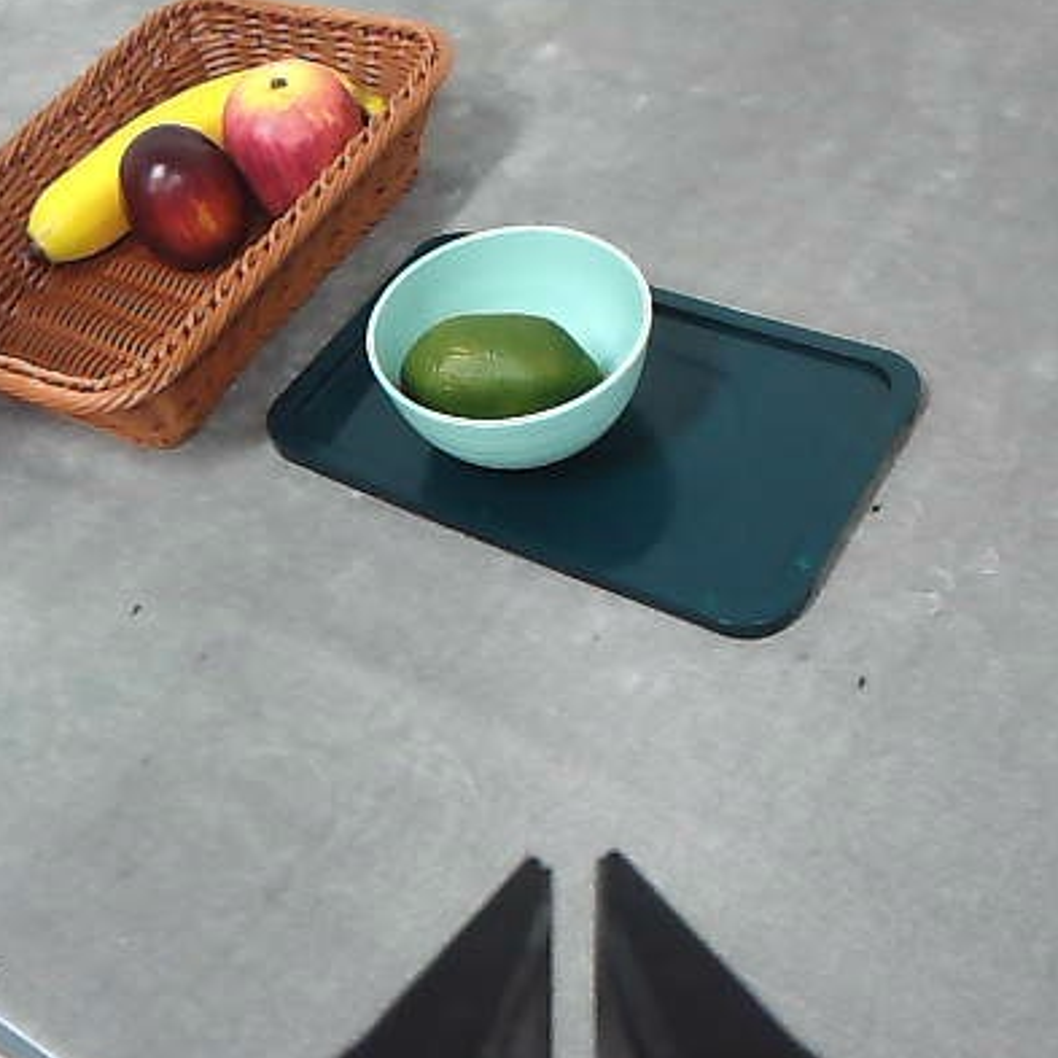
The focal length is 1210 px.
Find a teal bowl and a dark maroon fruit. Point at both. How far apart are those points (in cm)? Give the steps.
Teal bowl: at (534, 267), depth ≈ 53.7 cm
Dark maroon fruit: at (179, 189), depth ≈ 58.6 cm
Difference across the image ≈ 17.9 cm
Depth difference = 58.6 - 53.7 = 4.9 cm
Straight-line distance = √(difference across the image² + depth difference²) = √(17.9² + 4.9²) = 18.6 cm
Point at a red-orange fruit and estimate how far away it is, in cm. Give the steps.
Position in the image: (292, 130)
Opposite edges: (239, 171), (338, 72)
Apparent size = √((338 - 239)² + (171 - 72)²) = 140 px
Actual size ≈ 7.1 cm
Distance from the camera = focal length × actual size / apparent size = 1210 × 7.1 / 140 = 61.4 cm
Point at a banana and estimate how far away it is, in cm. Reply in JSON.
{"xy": [106, 184], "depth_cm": 60.9}
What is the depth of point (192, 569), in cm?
52.5
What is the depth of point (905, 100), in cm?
65.6
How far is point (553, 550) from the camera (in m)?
0.50
